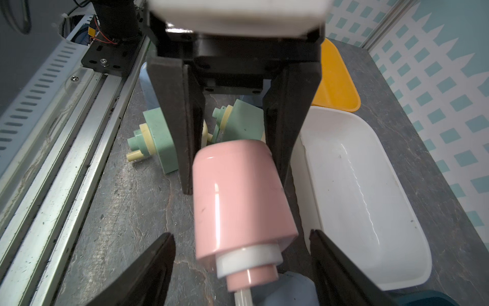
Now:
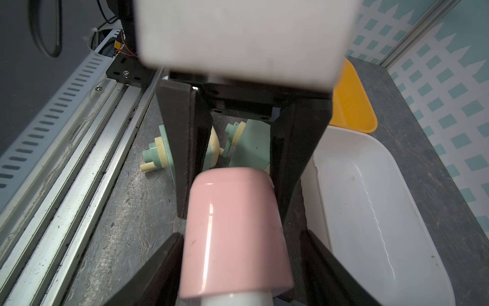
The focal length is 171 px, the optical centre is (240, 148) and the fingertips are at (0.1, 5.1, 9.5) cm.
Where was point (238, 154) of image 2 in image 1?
[226, 137]
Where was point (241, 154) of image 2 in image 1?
[230, 137]
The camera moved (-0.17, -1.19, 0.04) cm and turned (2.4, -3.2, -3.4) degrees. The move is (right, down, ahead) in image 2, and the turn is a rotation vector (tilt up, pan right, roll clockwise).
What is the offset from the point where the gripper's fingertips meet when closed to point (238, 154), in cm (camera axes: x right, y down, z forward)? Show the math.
Same point in image 1: (226, 137)
Lens distortion: small, but non-square pixels can throw off triangulation
Depth by eye ≈ 23.8 cm
Right of the camera ≈ -0.4 cm
Down from the camera ≈ 0.7 cm
Offset = (right, down, depth) - fingertips = (-0.4, 0.7, 23.8) - (0.1, 5.1, 9.5) = (-0.5, -4.4, 14.3) cm
Would closing now pinch that exact spot? no
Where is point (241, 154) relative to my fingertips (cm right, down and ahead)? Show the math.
Same point in image 1: (230, 137)
Lens distortion: small, but non-square pixels can throw off triangulation
Depth by eye ≈ 23.5 cm
Right of the camera = (x - centre x) * depth / focal length = (241 - 240) * 23.5 / 171 = 0.1 cm
Down from the camera = (y - centre y) * depth / focal length = (154 - 148) * 23.5 / 171 = 0.8 cm
Offset = (right, down, depth) - fingertips = (0.1, 0.8, 23.5) - (0.1, 5.1, 9.5) = (0.0, -4.3, 14.0) cm
Would closing now pinch that exact spot? no
